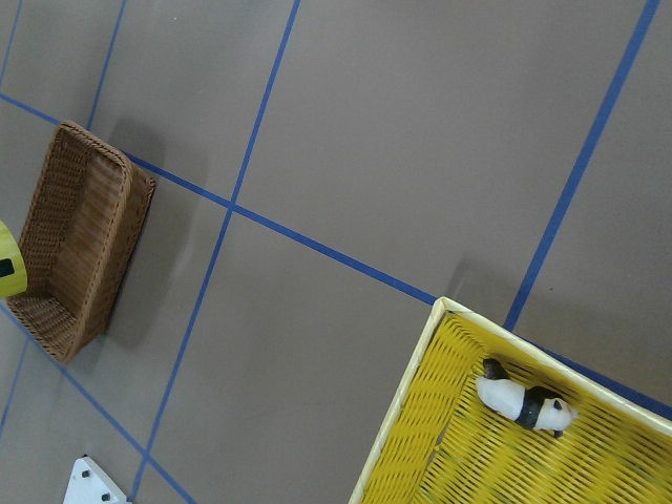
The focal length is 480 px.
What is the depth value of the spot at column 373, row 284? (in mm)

537mm.

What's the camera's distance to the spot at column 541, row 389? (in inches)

16.3in.

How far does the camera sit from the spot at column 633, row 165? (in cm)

41.1cm.

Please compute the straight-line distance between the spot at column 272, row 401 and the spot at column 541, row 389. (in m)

0.323m.

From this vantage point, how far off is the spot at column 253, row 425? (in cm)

61.5cm.

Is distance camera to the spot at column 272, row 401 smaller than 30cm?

Nope.

